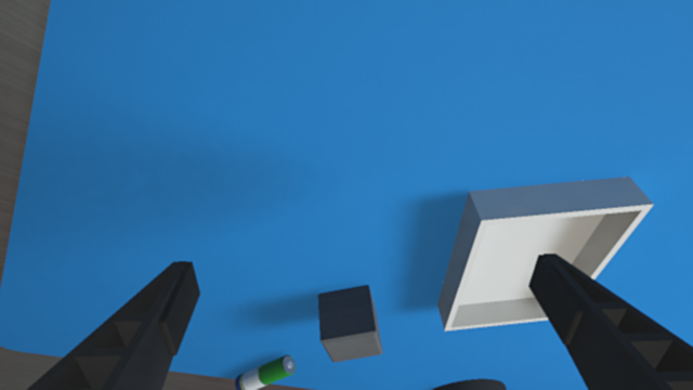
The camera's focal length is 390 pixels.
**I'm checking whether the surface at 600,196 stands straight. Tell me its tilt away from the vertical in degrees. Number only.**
0

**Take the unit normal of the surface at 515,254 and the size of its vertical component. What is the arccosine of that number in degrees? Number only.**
0

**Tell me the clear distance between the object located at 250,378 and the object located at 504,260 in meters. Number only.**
0.116

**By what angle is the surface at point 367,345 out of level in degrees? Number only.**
0

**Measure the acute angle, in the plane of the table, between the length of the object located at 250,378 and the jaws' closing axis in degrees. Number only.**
38

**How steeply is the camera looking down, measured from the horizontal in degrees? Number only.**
44

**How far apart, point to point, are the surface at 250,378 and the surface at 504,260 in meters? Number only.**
0.203

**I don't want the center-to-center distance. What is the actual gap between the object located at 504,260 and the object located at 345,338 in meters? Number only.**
0.041

